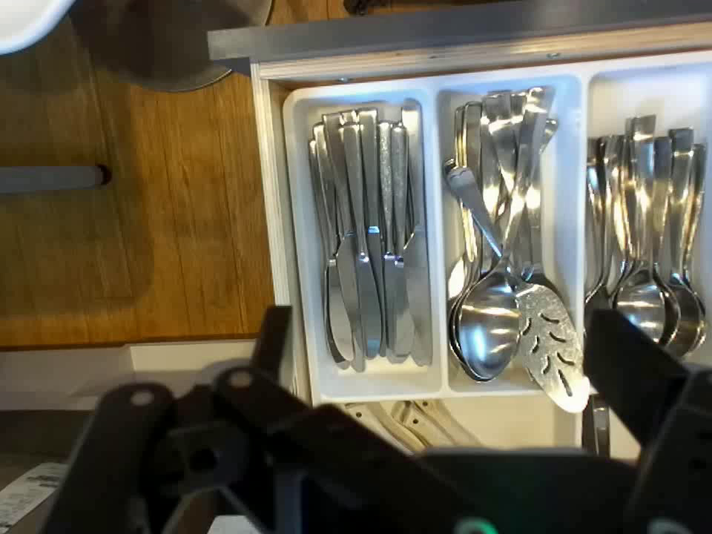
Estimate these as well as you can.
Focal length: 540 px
What's the z-distance of the white cutlery tray located at x=436, y=222 from the camera?
Answer:
47.1cm.
Tell me the distance from the viewpoint to pixel x=279, y=402.
Answer:
10.6cm.
I need to know which of pixel x=168, y=144 and the slotted server located at x=552, y=341 is farther from the camera.
Answer:
Pixel x=168, y=144.
How far is pixel x=665, y=262 from me, looking through this camera?
Answer:
48.9cm.
Is pixel x=0, y=101 more in the foreground than pixel x=416, y=320? True or false?
Answer:
False.
Report the depth value at pixel x=544, y=373.
Answer:
48.8cm.
